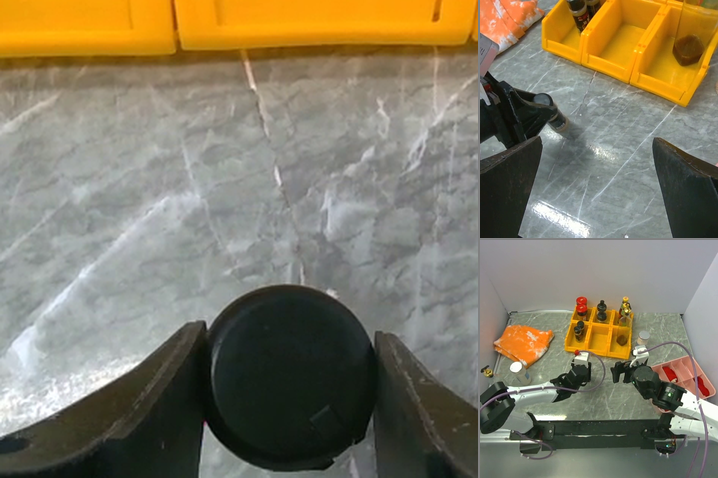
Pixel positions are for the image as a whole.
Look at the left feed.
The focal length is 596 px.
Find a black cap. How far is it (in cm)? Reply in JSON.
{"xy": [287, 378], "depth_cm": 12.7}
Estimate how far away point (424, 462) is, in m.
0.079
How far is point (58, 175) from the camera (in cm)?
24.7
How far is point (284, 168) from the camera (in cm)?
25.6
